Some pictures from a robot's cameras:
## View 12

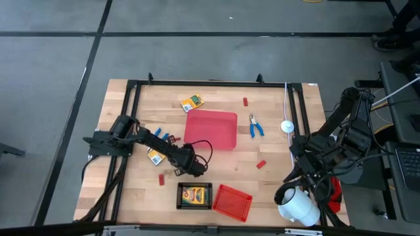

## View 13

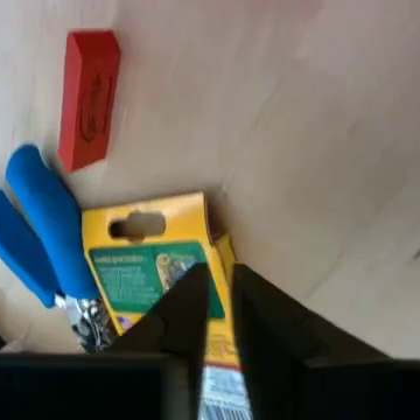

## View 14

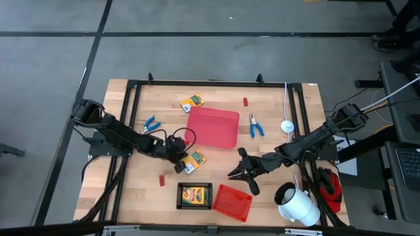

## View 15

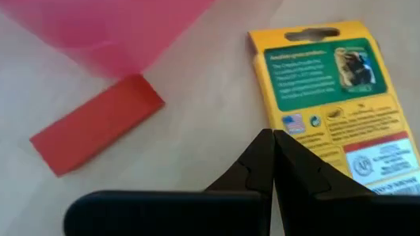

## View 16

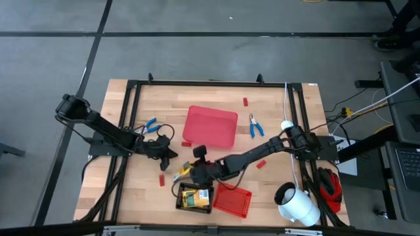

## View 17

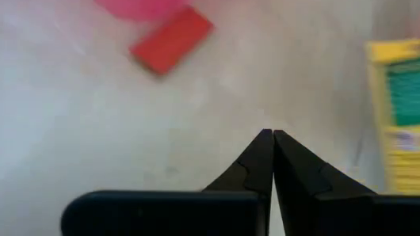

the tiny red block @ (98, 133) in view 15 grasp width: 0.021 m
